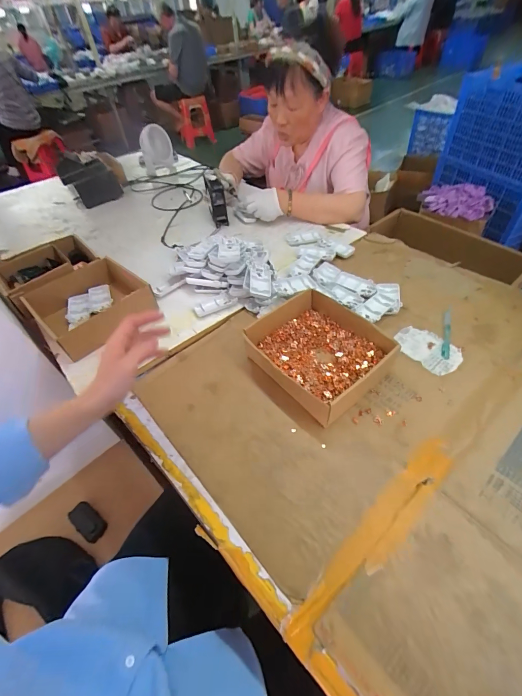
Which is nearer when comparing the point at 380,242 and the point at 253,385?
the point at 253,385

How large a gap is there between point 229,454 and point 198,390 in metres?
0.14

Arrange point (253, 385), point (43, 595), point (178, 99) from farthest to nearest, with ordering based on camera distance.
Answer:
point (178, 99)
point (43, 595)
point (253, 385)

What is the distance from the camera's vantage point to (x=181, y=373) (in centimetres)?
59.6

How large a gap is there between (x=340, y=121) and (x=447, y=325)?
2.093 ft

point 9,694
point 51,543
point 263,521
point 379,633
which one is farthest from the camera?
point 51,543

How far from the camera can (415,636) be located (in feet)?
1.10

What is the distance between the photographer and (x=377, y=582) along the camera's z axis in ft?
1.20

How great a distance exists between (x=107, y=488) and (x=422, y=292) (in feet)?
3.04

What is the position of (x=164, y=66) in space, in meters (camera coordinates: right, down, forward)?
(-0.629, -1.840, 2.065)

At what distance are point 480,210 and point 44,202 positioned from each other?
6.076 ft

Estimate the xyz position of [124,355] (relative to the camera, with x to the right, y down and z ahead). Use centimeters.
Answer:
(-18.2, 1.0, 42.1)

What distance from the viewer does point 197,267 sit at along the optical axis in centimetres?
68.5

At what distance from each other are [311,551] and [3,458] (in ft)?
1.30

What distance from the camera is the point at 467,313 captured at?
2.077 ft

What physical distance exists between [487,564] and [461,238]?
3.211ft

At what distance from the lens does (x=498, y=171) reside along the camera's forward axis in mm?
1543

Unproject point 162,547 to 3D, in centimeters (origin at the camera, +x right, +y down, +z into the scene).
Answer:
(-17.0, 34.3, 54.3)

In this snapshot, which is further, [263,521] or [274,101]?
[274,101]

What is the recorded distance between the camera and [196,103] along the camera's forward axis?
83.33 inches

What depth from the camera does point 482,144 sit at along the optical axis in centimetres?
155.5

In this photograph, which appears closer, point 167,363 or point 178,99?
point 167,363

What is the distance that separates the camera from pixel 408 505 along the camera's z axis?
1.362 feet
